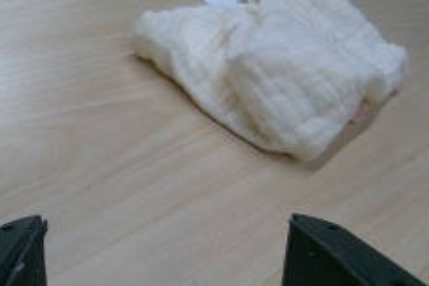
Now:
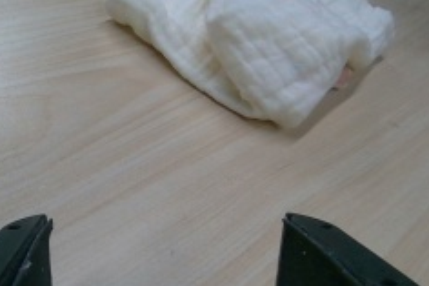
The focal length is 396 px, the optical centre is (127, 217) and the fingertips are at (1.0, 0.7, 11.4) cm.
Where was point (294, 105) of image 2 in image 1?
[311, 139]
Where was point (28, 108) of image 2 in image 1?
[56, 139]
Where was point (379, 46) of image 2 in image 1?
[394, 81]
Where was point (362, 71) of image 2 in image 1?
[378, 105]
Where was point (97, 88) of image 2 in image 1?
[121, 120]
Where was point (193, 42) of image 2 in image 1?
[213, 77]
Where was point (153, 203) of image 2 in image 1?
[174, 233]
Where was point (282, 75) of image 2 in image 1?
[300, 111]
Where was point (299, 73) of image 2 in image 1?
[316, 109]
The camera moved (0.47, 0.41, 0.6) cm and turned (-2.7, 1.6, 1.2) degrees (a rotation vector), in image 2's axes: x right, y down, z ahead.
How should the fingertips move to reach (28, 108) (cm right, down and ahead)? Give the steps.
Same point in image 1: (56, 139)
Lens distortion: small
Without the rotation = (56, 139) rotated by (2.7, -1.6, -1.2) degrees = (42, 121)
Parallax in x = 42 − 28 = 14 px
Pixels from centre = 42 − 127 = -85 px
Depth = (focal length × move right − pixels from centre × move ahead) / parallax = (396 × 0.47 − (-85) × 0.6) / 14 = (186.12 − (-51)) / 14 = 237.12 / 14 = 16.9 cm
Right of the camera = (x − centre x) × depth / focal length = (28 − 127) × 16.9 / 396 = -4.2 cm
Down from the camera = (y − centre y) × depth / focal length = (108 − 217) × 16.9 / 396 = -4.7 cm
Offset = (right, down, depth) − fingertips = (-4.2, -4.7, 16.9) − (1.0, 0.7, 11.4) = (-5.2, -5.4, 5.5) cm
Between the fingers? no
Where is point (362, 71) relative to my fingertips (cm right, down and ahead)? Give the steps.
Same point in image 1: (378, 105)
Lens distortion: small, but the point shifts too little to triangulate reliably
Depth ≈ 25.6 cm
Right of the camera ≈ 15.4 cm
Down from the camera ≈ -9.5 cm
Offset = (right, down, depth) − fingertips = (15.4, -9.5, 25.6) − (1.0, 0.7, 11.4) = (14.4, -10.2, 14.2) cm
Between the fingers? no
